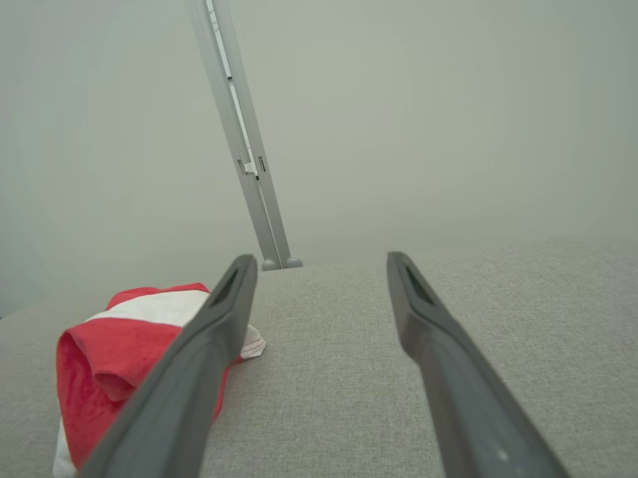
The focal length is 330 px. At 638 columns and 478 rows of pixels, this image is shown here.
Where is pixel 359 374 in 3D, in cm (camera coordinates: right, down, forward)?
(3.6, 11.8, 28.8)

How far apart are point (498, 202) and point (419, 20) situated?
1.337ft

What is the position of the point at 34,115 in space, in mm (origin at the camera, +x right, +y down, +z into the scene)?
(-697, -303, 765)

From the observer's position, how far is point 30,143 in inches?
31.33

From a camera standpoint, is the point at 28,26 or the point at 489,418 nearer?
the point at 489,418

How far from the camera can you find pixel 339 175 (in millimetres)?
747

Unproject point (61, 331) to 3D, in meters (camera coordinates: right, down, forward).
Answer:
(-0.371, 0.134, 0.457)

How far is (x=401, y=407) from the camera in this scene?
0.827 feet

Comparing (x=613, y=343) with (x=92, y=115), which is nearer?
(x=613, y=343)

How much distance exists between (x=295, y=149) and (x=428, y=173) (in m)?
0.298

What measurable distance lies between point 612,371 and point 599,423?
53mm

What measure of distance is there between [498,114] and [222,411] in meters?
0.704

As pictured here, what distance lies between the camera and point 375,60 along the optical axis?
64.6 cm

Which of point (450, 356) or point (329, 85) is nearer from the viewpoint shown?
point (450, 356)

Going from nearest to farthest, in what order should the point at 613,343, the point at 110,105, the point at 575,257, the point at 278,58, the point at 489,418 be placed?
the point at 489,418 → the point at 613,343 → the point at 575,257 → the point at 278,58 → the point at 110,105

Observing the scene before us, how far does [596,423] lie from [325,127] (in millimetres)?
635

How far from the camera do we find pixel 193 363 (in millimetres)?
70

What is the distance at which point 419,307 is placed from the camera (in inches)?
3.43

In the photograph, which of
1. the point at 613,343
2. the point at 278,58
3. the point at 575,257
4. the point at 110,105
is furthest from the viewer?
the point at 110,105

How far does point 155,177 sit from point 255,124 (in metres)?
0.294

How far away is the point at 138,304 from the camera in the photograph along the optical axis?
266 mm

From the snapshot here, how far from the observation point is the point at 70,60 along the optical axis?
0.704 metres

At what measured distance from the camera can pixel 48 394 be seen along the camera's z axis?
0.337 metres
